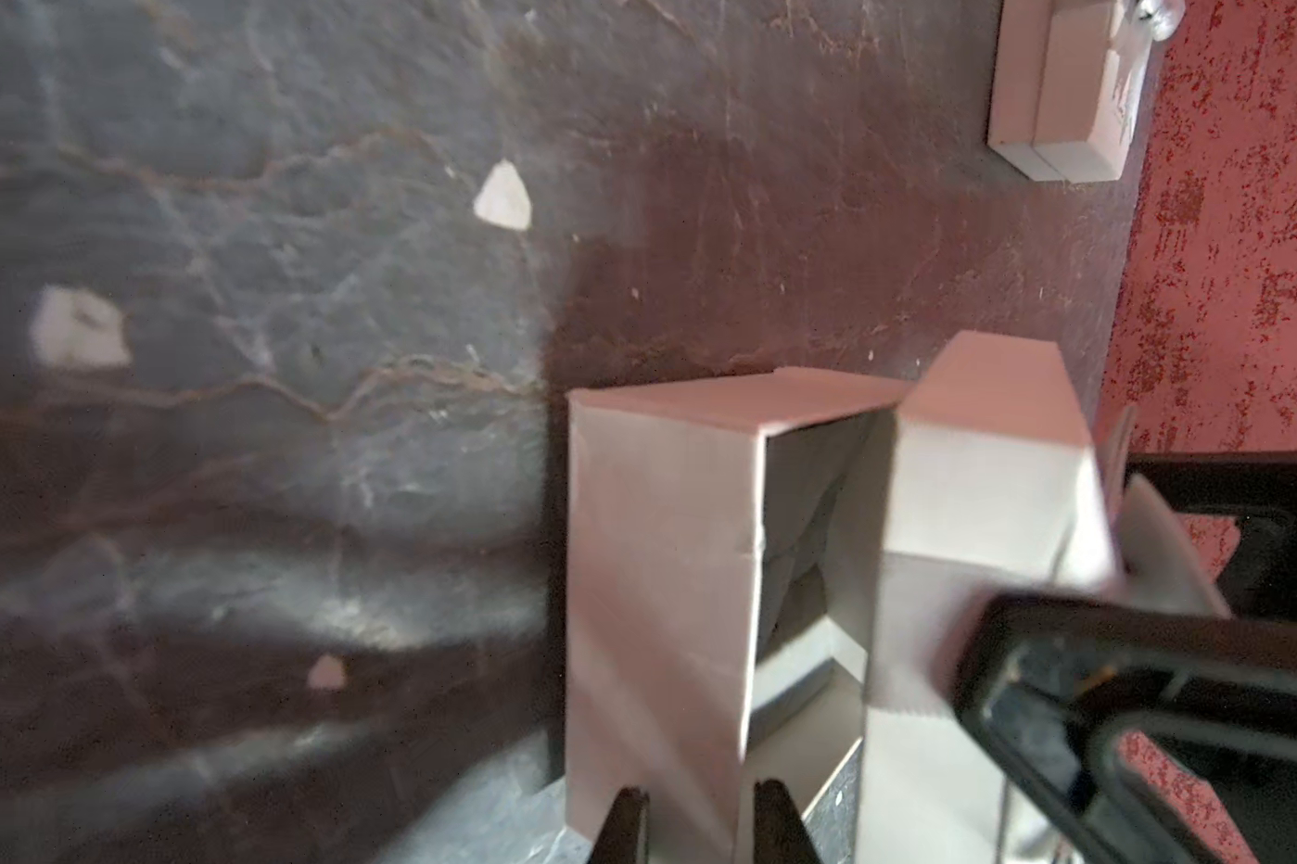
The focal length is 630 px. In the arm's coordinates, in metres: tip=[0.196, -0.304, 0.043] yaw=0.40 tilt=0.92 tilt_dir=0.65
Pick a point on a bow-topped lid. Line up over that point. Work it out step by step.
Bow-topped lid: pixel (978, 506)
Spot straight below the gripper: (704, 816)
Error right in the image: about 0.003 m
Error up in the image: about 0.053 m
Image right, in the arm's axes = (cos(yaw), sin(yaw)) = (cos(0.40), sin(0.40)) = (0.921, 0.389)
Image up, in the arm's axes = (-sin(yaw), cos(yaw)) = (-0.389, 0.921)
Move = error right * image right + error up * image up = 0.003 * (0.921, 0.389) + 0.053 * (-0.389, 0.921) = (-0.018, 0.050) m
Target = tip + move = (0.196, -0.304) + (-0.018, 0.050) = (0.178, -0.254) m
Length of the move = sqrt((-0.018)^2 + 0.050^2) = 0.053 m
Lined up before moving (within 0.02 m)? 0.053 >= 0.02, so no
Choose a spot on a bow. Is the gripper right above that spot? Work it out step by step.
Bow: pixel (1152, 6)
Spot straight below the gripper: (704, 816)
Error right in the image: about 0.229 m
Error up in the image: about 0.157 m
Image right, in the arm's axes = (cos(yaw), sin(yaw)) = (cos(0.40), sin(0.40)) = (0.921, 0.389)
Image up, in the arm's axes = (-sin(yaw), cos(yaw)) = (-0.389, 0.921)
Move = error right * image right + error up * image up = 0.229 * (0.921, 0.389) + 0.157 * (-0.389, 0.921) = (0.150, 0.234) m
Target = tip + move = (0.196, -0.304) + (0.150, 0.234) = (0.346, -0.070) m
Length of the move = sqrt(0.150^2 + 0.234^2) = 0.278 m
Lined up (within 0.02 m)? 0.278 >= 0.02, so no
